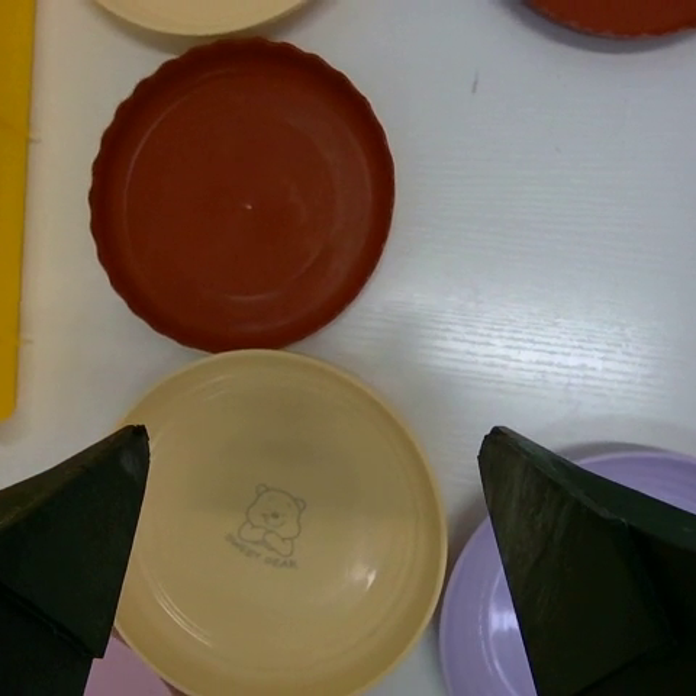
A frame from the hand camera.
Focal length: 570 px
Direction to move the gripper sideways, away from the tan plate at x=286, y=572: right.
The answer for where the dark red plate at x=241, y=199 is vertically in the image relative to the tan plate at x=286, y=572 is up.
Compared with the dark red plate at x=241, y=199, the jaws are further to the right in the image.
